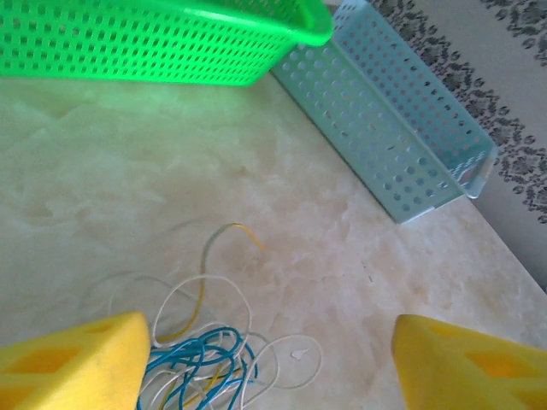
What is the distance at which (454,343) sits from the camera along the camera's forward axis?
73 millimetres

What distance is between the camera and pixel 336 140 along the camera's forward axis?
38.5 cm

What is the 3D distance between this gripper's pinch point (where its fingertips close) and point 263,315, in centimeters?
14.5

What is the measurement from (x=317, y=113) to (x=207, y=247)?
0.733 ft

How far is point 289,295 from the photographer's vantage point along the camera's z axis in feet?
0.83

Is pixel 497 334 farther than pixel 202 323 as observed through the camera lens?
Yes

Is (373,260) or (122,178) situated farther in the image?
(373,260)

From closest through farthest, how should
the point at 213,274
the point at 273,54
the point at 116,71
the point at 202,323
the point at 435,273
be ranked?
1. the point at 202,323
2. the point at 213,274
3. the point at 116,71
4. the point at 273,54
5. the point at 435,273

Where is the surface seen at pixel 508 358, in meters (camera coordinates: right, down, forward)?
(0.051, 0.032, 0.071)

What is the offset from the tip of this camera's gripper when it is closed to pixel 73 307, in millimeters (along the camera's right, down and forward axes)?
(-104, 18, 83)

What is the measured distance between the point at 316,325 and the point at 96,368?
0.673ft

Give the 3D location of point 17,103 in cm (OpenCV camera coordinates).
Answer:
(-16.4, -6.8, 21.7)

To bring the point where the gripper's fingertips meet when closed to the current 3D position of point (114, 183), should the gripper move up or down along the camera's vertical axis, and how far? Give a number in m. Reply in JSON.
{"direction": "up", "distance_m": 0.051}

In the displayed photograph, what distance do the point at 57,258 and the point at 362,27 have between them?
1.663ft

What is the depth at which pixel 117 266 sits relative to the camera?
199mm

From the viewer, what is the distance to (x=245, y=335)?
0.711ft

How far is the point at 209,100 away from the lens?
32.0 cm

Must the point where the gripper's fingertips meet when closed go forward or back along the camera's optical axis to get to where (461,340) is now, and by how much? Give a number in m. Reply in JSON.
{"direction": "back", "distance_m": 0.019}

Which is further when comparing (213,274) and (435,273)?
(435,273)

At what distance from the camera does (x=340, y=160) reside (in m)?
0.39

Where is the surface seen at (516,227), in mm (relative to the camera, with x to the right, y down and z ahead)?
(423, 34, 565)

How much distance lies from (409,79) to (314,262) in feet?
1.17

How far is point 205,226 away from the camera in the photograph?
0.807ft

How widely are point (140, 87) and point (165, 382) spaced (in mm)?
226

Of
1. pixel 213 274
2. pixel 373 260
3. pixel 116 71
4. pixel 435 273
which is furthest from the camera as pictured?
pixel 435 273

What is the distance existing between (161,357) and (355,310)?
0.17 m

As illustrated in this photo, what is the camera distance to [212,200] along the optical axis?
0.859ft
